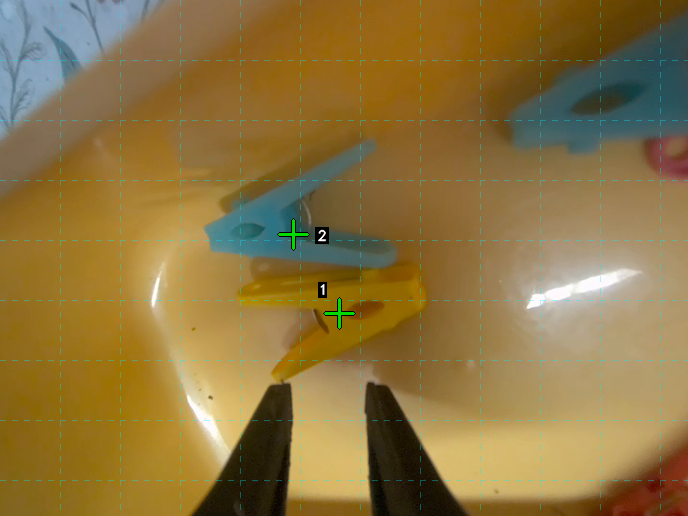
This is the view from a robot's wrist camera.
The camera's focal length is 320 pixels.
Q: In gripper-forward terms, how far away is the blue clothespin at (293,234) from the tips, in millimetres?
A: 17
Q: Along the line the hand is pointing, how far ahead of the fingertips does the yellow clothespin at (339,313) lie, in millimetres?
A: 14
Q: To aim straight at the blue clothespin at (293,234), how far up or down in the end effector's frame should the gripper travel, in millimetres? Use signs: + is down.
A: -44
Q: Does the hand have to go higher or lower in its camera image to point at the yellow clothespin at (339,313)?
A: up
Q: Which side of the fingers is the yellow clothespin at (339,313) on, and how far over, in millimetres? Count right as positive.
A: 3
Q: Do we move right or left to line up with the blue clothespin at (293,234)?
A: left
